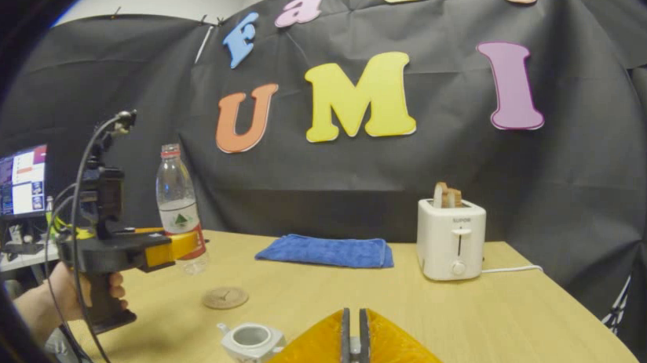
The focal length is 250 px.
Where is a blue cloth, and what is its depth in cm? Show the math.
Pixel: (361, 253)
Edge pixels: (266, 248), (392, 254)
Size in pixels = sqrt((392 - 266)^2 + (254 - 248)^2) = 126 px
Actual size ≈ 34.3 cm
Depth = focal length * actual size / size in pixels = 250 * 34.3 / 126 = 68.1 cm
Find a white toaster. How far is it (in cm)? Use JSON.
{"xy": [448, 226], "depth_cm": 45.0}
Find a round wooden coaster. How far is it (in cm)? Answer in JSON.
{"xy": [225, 296], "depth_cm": 39.1}
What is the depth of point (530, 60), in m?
0.46
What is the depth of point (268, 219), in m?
0.86
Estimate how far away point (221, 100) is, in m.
0.93
